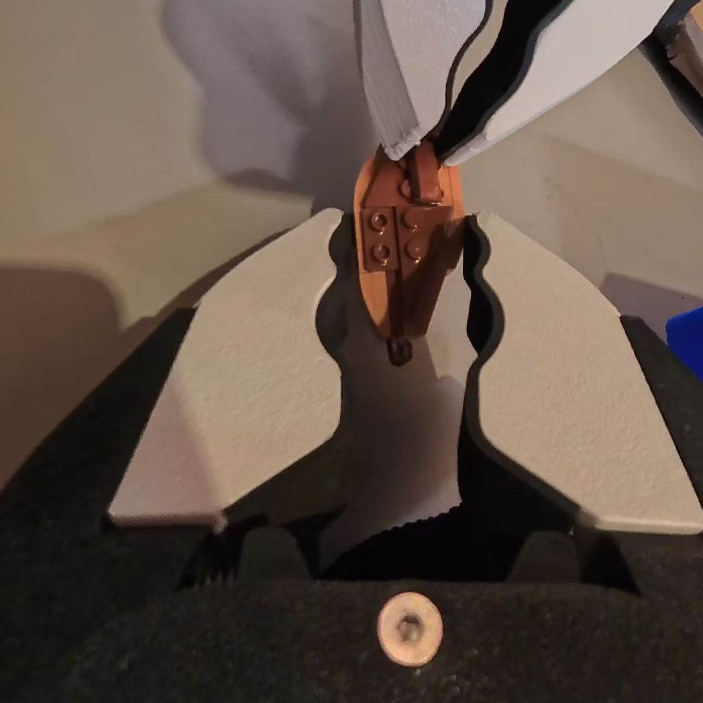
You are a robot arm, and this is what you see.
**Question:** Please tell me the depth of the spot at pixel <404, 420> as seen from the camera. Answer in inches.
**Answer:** 6 inches

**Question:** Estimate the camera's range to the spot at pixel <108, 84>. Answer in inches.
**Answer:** 6 inches

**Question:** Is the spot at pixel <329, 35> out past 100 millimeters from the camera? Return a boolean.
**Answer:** true

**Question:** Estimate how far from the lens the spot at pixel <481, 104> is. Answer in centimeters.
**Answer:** 11 centimeters

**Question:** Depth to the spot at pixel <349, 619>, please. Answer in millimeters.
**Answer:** 56 millimeters

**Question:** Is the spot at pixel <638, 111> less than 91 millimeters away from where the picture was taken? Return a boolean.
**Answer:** false

